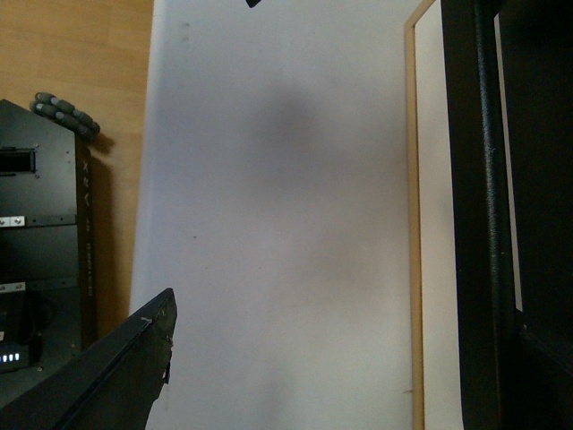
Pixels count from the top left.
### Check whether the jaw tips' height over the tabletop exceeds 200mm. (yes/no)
no

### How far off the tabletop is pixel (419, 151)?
~15mm

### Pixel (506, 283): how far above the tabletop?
~169mm

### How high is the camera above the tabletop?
~239mm

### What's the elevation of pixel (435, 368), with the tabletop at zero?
~28mm

